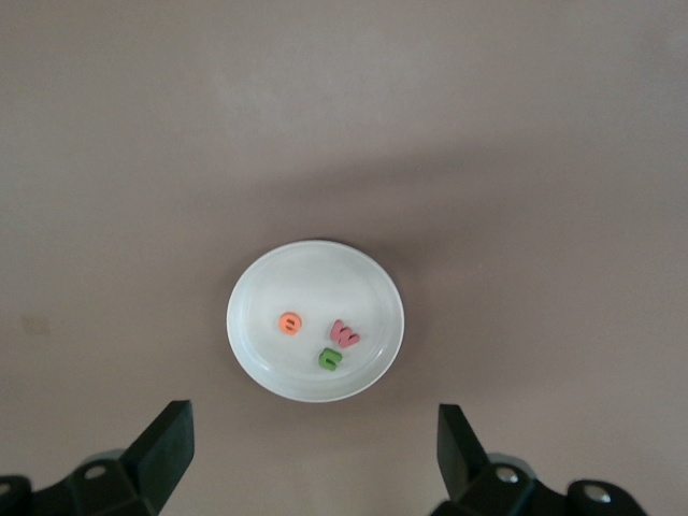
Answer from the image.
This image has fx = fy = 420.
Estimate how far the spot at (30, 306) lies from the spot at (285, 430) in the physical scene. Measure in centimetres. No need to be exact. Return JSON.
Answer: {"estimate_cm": 34}
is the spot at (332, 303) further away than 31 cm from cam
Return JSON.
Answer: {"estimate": true}
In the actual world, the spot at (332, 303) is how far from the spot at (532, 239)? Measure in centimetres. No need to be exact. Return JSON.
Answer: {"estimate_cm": 24}
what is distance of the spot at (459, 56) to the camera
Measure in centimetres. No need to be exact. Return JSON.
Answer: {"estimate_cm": 41}
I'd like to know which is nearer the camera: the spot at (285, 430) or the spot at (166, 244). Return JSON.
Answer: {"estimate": "spot at (166, 244)"}
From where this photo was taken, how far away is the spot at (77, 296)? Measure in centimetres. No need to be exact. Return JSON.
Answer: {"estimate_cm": 48}
